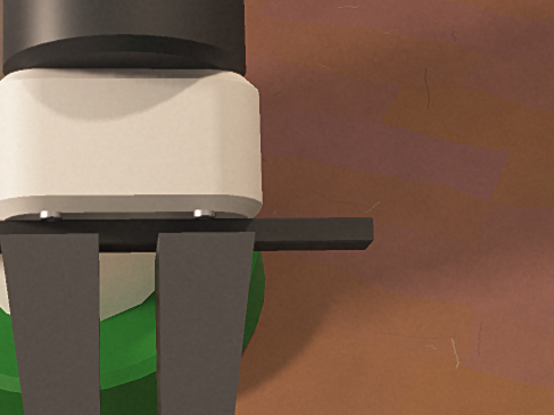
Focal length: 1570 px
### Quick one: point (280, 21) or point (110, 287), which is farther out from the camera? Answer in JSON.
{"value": "point (280, 21)"}

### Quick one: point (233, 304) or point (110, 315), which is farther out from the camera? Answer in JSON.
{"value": "point (110, 315)"}

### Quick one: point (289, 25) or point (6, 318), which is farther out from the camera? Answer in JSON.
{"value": "point (289, 25)"}

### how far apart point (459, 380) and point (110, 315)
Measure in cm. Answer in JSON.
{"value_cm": 13.8}

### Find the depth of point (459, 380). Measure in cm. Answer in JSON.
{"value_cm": 61.4}

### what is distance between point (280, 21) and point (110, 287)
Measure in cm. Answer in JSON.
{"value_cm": 22.5}

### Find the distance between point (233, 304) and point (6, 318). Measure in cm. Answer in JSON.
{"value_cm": 28.4}

